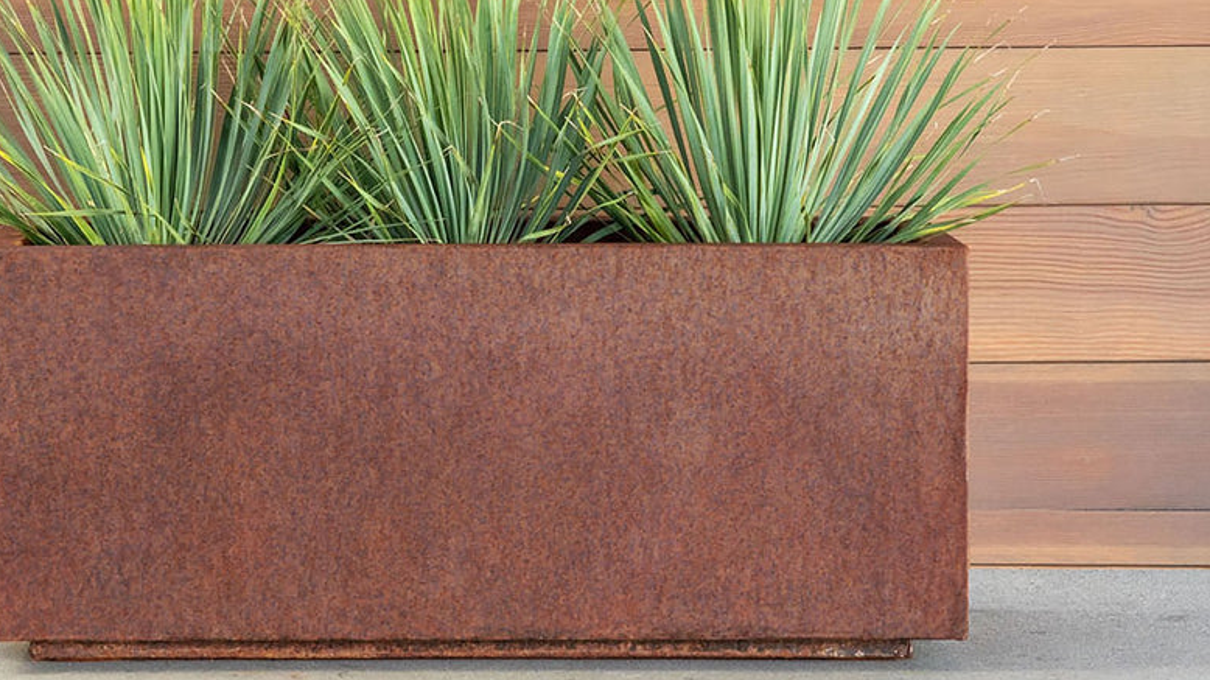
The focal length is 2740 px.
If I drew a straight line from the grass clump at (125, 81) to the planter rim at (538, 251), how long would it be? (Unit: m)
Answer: 0.43
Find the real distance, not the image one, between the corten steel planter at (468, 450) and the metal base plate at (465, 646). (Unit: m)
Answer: 0.20
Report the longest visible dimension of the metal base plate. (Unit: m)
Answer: 0.86
